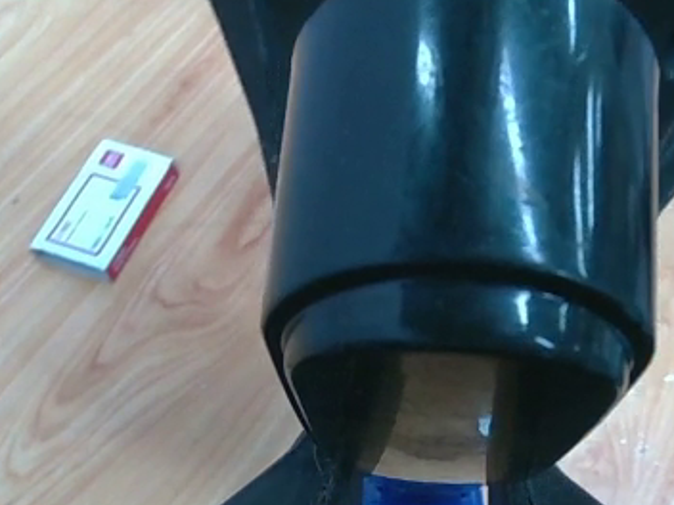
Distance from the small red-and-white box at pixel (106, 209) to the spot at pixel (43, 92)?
I get 9.7 cm.
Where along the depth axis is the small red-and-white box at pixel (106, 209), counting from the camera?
Estimated at 37.6 cm.
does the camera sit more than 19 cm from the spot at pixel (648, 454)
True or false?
true
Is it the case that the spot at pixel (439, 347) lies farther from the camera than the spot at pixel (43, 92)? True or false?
false
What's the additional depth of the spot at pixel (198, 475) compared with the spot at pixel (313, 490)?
I'd say 22.5 cm.
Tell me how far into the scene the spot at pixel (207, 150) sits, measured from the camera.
I'd estimate 40.9 cm.
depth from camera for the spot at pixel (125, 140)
About 41.4 cm from the camera.
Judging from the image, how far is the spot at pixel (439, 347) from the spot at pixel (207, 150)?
Close to 35.2 cm.
